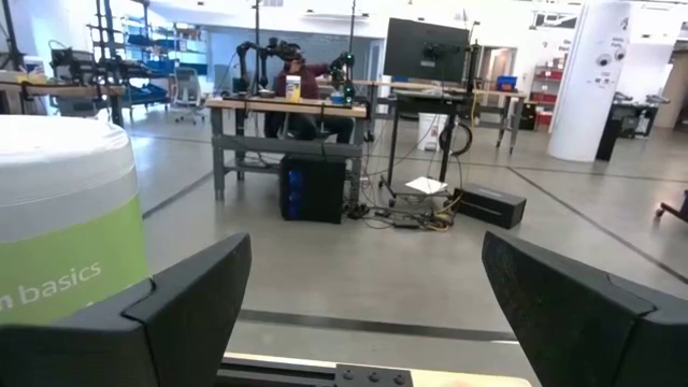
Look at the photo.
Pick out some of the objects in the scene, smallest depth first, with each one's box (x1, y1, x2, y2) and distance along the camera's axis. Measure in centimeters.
1. white green plastic container: [0, 115, 147, 324], 13.8 cm
2. black monitor: [384, 18, 469, 83], 205.1 cm
3. black computer tower: [280, 155, 346, 224], 205.6 cm
4. black rectangular box: [456, 184, 527, 229], 223.4 cm
5. white paper sheet: [405, 177, 447, 195], 254.7 cm
6. gray office chair: [173, 67, 205, 125], 416.2 cm
7. red storage bin: [534, 69, 563, 81], 419.8 cm
8. red storage bin: [536, 113, 553, 126], 448.4 cm

